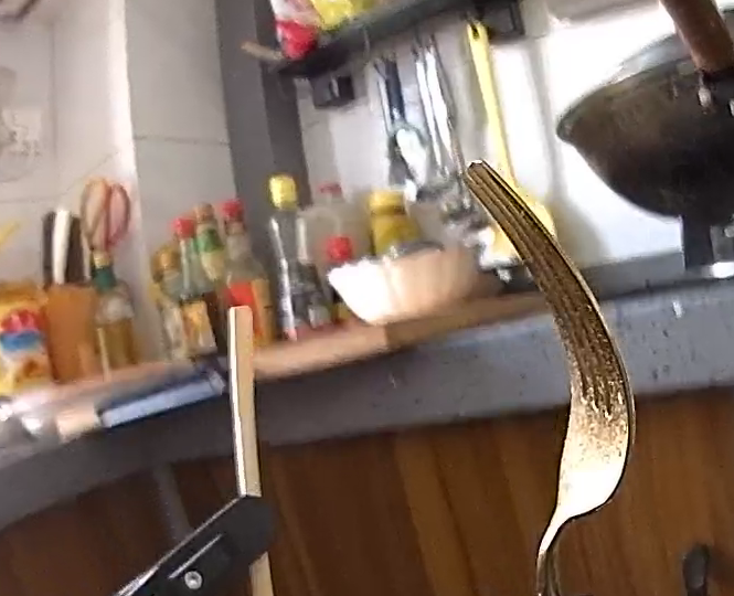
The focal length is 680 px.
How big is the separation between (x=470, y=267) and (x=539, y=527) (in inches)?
12.22

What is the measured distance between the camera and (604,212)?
0.89 meters

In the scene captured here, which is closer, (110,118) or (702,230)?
(702,230)

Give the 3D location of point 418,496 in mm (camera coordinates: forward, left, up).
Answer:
(422, -32, -126)

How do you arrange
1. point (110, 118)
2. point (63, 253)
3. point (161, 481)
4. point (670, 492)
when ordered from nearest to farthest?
point (670, 492), point (161, 481), point (63, 253), point (110, 118)

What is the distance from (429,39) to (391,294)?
53.3 cm

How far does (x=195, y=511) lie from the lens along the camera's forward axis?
1.850 ft

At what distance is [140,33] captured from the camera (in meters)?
1.04

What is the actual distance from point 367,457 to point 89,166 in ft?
2.80

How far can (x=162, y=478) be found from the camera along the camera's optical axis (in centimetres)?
57.1

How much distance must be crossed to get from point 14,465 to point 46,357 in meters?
0.54

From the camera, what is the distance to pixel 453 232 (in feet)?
3.17

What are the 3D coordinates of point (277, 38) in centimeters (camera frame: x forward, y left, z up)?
(112.1, 17.5, 45.2)

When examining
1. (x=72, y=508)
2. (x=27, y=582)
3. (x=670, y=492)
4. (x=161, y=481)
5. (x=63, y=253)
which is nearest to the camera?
(x=670, y=492)

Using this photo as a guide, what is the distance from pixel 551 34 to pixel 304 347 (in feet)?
2.40

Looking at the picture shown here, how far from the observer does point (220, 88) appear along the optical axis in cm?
117.0

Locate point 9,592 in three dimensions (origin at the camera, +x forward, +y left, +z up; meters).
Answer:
(0.431, 0.285, -0.193)

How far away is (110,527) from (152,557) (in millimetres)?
51

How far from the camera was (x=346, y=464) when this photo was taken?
45.4cm

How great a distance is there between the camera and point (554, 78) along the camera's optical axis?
0.92 m

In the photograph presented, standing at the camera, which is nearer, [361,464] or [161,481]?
[361,464]

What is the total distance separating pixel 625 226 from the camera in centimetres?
87.9

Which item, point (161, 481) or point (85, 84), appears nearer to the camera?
point (161, 481)
